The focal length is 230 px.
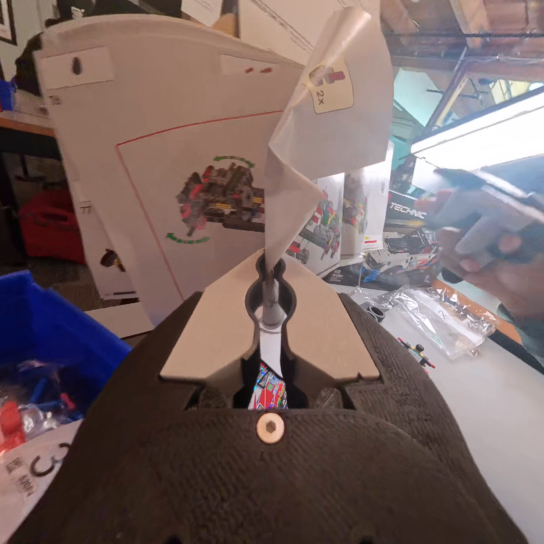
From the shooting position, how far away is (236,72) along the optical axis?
17.8 cm

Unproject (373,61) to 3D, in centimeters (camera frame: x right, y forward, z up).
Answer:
(5.2, 11.6, 10.7)

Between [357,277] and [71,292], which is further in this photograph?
[71,292]

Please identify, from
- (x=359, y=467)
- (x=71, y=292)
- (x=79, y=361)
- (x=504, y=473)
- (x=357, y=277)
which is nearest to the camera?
(x=359, y=467)

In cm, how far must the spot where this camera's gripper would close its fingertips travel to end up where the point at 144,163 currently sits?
12.4

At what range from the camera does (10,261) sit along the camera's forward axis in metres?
1.207

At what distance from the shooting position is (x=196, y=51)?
0.555 ft

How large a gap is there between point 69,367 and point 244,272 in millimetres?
240

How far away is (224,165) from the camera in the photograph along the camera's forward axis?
190 mm

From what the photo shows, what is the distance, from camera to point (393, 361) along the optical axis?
6.9cm

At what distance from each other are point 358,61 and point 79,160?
0.198 meters

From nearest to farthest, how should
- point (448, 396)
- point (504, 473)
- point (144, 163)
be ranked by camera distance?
point (144, 163) → point (504, 473) → point (448, 396)

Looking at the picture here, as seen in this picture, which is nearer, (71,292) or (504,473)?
(504,473)

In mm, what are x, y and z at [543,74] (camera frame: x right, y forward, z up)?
(4029, 3389, 2926)

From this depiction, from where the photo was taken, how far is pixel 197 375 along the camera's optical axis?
6.4cm

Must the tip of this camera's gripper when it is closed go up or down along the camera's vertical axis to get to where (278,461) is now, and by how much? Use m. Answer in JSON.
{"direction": "down", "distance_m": 0.052}

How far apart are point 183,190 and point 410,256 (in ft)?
2.082

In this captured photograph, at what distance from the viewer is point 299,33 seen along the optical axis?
0.767 ft

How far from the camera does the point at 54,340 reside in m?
0.231

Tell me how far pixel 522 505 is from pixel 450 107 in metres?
5.996

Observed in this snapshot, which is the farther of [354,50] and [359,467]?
[354,50]

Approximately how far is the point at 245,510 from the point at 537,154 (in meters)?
0.815

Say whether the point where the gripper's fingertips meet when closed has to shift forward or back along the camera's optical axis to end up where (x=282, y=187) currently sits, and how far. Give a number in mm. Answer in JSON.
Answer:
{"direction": "back", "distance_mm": 50}

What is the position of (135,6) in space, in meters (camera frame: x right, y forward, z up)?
(-0.512, 0.859, 1.001)

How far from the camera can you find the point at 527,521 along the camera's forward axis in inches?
11.13

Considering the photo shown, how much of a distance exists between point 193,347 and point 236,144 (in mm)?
175

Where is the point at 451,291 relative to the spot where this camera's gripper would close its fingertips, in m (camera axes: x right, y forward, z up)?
(0.545, 0.541, -0.074)
